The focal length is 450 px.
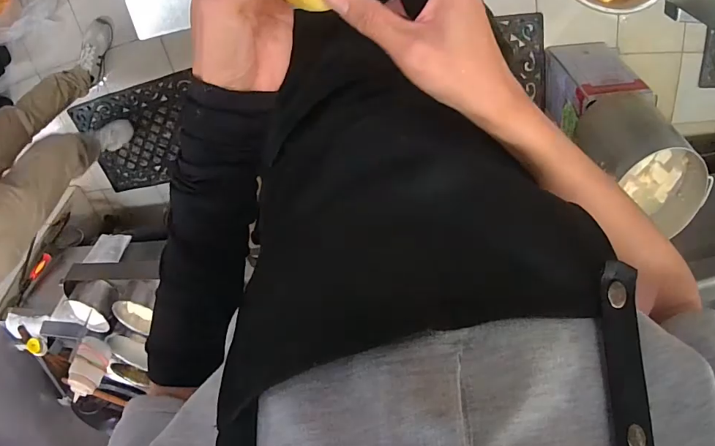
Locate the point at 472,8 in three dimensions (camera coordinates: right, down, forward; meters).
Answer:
(0.076, -0.133, 0.256)

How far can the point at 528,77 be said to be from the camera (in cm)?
136.2

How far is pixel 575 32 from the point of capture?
1244 millimetres

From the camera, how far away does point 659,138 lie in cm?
85.0

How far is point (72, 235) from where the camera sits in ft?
5.276

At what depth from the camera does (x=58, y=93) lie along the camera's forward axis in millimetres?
1184

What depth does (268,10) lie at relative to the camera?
0.984 ft

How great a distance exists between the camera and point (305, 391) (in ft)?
0.666

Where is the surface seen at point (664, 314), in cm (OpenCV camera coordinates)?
(27.2, 8.5, 32.3)

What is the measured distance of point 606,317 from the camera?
0.206m

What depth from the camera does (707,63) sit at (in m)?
1.239
